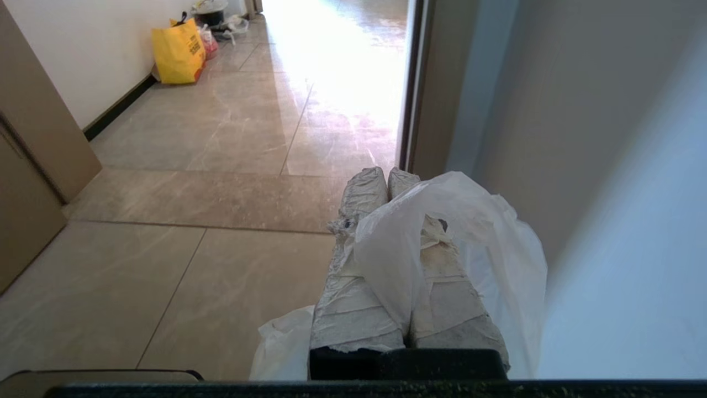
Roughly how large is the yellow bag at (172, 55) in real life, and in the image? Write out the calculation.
True size ≈ 24.2 cm
Endpoints: (155, 60), (204, 47)
Size in the image = √((204 - 155)² + (60 - 47)²) = 51 px
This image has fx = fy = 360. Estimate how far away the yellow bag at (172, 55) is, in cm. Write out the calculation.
Depth = focal length · true size / size in the image = 360 · 24.2 / 51 = 170.8 cm
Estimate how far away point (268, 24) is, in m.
2.408
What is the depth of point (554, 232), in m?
0.469
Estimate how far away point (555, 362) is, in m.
0.451
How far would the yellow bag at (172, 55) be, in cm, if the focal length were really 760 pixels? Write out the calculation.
Depth = focal length · true size / size in the image = 760 · 24.2 / 51 = 360.6 cm
